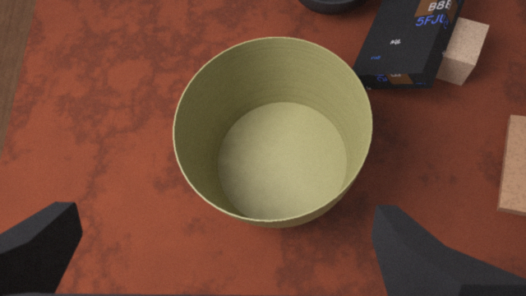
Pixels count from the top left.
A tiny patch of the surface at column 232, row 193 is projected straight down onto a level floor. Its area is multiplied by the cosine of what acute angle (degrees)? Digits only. 1
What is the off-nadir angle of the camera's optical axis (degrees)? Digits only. 22
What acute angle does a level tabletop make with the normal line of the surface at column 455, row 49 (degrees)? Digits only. 90
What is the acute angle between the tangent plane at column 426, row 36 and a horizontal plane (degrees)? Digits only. 35
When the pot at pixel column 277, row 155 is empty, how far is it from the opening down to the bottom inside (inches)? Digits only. 4
